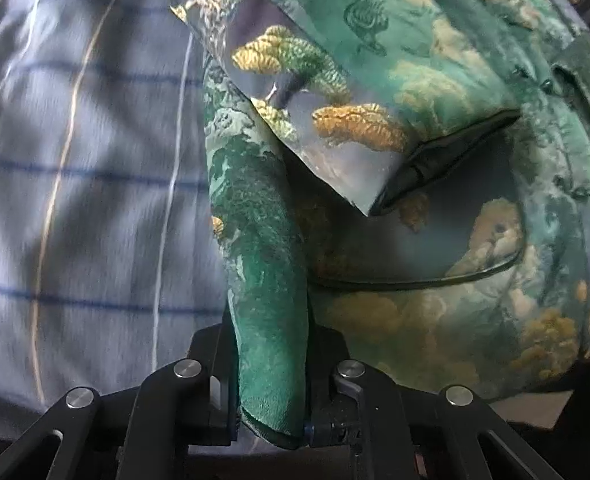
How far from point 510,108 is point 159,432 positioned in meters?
0.184

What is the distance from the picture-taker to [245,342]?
0.083 metres

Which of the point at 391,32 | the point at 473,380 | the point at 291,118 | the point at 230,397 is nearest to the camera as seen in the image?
the point at 230,397

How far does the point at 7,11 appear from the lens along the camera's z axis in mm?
120

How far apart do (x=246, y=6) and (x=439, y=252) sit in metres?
0.124

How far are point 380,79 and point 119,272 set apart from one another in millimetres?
116

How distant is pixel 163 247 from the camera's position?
0.128 metres

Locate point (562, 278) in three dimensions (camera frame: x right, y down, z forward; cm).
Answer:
(16.9, 2.8, 17.4)

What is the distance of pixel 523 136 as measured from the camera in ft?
0.605

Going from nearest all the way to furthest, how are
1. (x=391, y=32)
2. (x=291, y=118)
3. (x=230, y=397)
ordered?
(x=230, y=397), (x=291, y=118), (x=391, y=32)

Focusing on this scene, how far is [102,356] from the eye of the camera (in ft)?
0.381

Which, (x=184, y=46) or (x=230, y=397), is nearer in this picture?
(x=230, y=397)

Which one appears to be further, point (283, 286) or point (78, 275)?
point (78, 275)

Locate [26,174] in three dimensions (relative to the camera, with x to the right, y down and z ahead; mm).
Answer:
(-109, -25, 112)

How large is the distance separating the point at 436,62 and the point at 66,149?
6.32 inches

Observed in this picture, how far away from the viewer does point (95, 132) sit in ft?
0.415

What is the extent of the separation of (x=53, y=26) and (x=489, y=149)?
9.58 inches

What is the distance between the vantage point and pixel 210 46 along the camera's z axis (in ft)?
0.346

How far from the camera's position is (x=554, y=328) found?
17.1cm

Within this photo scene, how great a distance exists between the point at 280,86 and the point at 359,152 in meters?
0.032

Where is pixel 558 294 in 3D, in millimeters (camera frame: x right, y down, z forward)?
(164, 37, 172)

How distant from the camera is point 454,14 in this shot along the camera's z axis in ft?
0.661
